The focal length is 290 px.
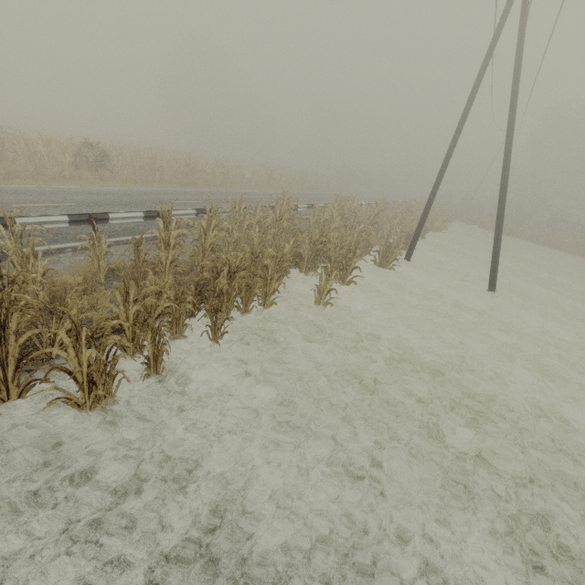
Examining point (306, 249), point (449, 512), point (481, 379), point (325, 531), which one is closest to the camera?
point (325, 531)

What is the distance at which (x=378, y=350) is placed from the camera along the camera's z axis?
7.30 meters

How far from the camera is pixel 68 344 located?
3479 mm

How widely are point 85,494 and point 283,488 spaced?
232 cm

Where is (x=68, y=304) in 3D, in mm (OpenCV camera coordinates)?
(-2941, 162, 3834)

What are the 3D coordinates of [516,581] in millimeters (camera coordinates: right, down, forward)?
(2651, 3417, 3455)

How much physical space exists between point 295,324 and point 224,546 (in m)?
4.89

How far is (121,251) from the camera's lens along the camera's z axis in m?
8.23

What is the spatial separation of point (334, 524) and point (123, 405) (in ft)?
11.1

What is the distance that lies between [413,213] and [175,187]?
681 inches

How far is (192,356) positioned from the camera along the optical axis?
572 cm

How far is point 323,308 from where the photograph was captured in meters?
8.12

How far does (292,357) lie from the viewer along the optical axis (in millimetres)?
6324

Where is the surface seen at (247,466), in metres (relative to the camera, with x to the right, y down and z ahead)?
(-0.62, 2.39, 4.01)

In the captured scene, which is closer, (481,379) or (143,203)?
(481,379)

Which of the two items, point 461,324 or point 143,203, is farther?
point 143,203

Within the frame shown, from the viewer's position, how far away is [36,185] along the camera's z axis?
42.3 feet

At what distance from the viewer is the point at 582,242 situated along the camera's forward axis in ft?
90.6

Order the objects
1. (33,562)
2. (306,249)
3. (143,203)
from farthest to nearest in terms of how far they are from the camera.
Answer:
1. (143,203)
2. (306,249)
3. (33,562)

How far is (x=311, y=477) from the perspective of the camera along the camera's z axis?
13.3 feet

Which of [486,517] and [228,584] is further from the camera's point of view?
[486,517]
